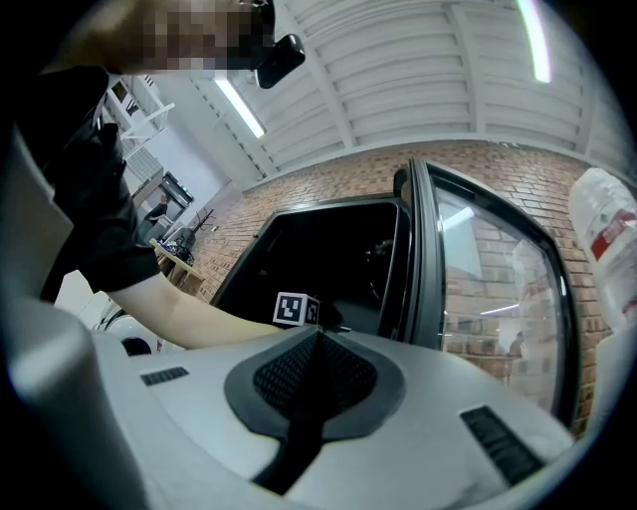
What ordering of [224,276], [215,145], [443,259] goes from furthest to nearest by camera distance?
[215,145], [224,276], [443,259]

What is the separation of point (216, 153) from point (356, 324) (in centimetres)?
310.5

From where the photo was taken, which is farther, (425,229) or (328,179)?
(328,179)

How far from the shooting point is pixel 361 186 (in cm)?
98.1

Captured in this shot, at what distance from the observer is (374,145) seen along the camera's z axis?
1306 mm

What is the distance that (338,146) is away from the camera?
1.674 m

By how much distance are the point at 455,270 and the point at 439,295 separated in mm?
68

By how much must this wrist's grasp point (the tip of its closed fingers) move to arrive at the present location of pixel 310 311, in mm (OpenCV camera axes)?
(-13, 77, 205)

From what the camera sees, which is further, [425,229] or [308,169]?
[308,169]

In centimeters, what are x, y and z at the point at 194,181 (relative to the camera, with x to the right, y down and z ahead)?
(-338.2, -189.1, 315.3)

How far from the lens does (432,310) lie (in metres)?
0.074

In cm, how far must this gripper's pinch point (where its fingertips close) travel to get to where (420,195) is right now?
15.5

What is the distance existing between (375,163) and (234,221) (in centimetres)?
169.3

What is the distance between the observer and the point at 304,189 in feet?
4.409

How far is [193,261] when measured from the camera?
1.650 metres

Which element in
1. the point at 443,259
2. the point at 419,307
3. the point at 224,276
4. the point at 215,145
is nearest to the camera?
the point at 419,307

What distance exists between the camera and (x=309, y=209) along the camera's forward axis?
33.6 cm

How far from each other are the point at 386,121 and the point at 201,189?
451.7cm

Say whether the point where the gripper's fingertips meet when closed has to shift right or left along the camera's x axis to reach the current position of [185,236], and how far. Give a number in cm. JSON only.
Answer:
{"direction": "left", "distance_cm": 204.7}

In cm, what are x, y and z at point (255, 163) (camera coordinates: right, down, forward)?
(-118.2, -162.3, 242.2)

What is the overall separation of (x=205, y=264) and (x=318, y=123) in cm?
212.6

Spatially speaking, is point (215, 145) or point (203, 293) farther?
point (215, 145)

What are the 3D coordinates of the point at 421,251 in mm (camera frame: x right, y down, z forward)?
(75, 0, 97)

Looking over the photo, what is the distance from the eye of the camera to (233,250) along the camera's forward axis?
4.111 ft

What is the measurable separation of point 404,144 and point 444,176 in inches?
57.77

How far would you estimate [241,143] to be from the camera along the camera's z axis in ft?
7.096

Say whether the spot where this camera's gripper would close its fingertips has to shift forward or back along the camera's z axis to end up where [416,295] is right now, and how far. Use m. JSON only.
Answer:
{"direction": "back", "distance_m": 0.024}
